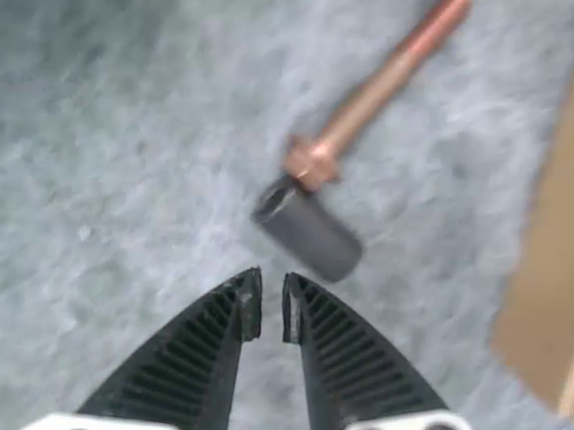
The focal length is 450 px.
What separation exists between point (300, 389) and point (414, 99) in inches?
4.47

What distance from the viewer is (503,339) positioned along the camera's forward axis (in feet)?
0.580

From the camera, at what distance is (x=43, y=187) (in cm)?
13.3

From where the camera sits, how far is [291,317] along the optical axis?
11.6 centimetres

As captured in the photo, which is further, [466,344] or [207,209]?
[466,344]

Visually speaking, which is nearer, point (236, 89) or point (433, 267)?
point (236, 89)

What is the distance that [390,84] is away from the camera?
5.84 inches

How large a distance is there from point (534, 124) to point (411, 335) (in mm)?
95

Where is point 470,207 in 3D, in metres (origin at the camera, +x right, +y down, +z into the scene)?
(0.070, -0.003, 0.170)

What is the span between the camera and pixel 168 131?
0.453ft

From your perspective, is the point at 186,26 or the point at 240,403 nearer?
the point at 186,26

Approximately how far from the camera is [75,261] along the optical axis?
0.140m

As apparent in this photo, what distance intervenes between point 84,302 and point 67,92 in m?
0.063

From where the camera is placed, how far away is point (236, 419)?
0.541 ft

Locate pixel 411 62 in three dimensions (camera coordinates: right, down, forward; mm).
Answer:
(41, -51, 148)

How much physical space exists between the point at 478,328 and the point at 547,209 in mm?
55

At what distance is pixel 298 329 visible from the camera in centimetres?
11.7

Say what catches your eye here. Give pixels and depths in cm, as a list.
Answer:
- box wall [566, 270]: 14.9 cm
- copper bolt [378, 82]: 14.8 cm
- black sleeve [308, 232]: 14.8 cm
